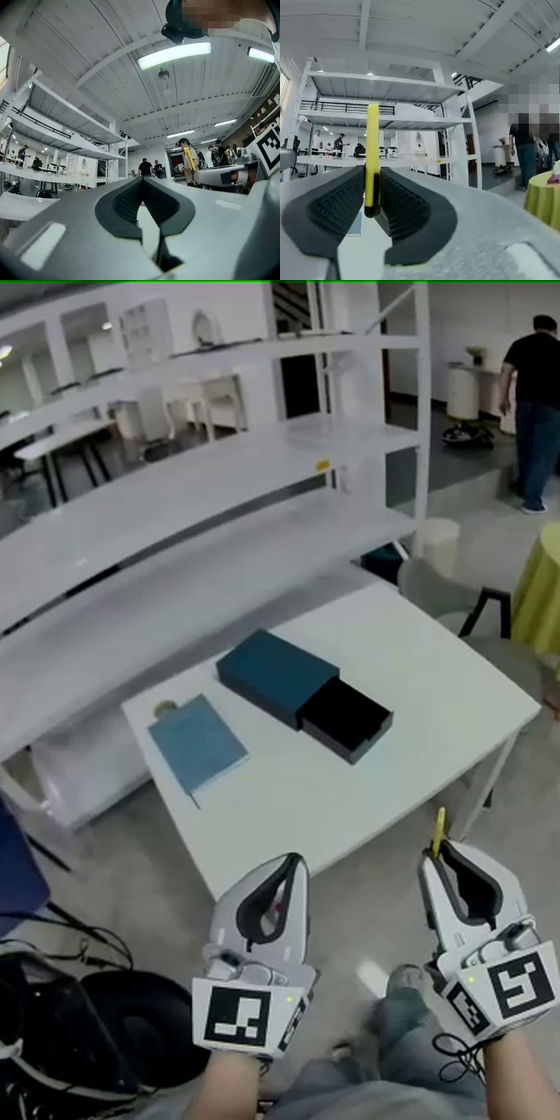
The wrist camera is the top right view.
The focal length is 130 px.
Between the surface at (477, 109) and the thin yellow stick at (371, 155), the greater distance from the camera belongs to the surface at (477, 109).
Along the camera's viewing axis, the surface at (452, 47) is 2.07 metres out.
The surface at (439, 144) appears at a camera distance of 4.16 metres.
